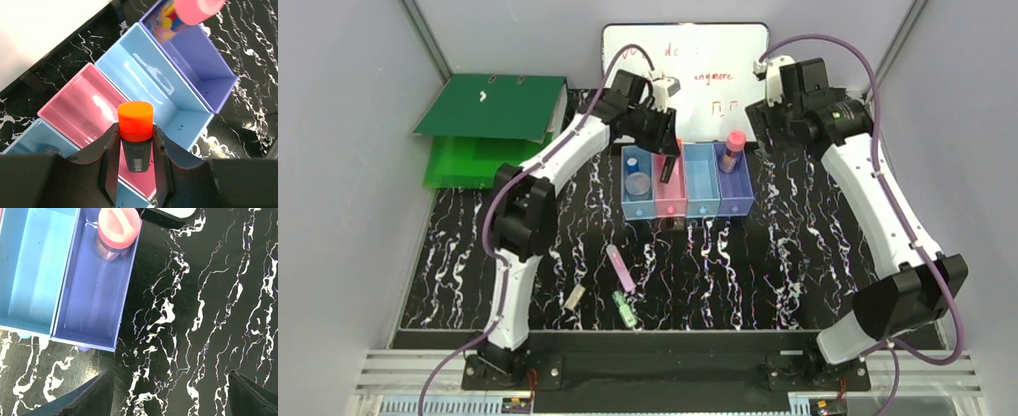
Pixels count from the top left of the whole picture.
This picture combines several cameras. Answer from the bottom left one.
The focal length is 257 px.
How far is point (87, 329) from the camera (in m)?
0.374
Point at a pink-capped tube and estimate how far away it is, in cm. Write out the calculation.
Pixel: (116, 223)
Endpoints: (98, 228), (139, 233)
Size in pixels = √((139 − 98)² + (233 − 228)²) = 41 px
Actual size ≈ 4.1 cm
Depth = focal length × actual size / size in pixels = 257 × 4.1 / 41 = 25.7 cm
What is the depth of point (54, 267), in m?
0.356
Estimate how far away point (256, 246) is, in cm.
43.1
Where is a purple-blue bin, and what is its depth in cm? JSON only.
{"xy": [89, 309], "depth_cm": 37.2}
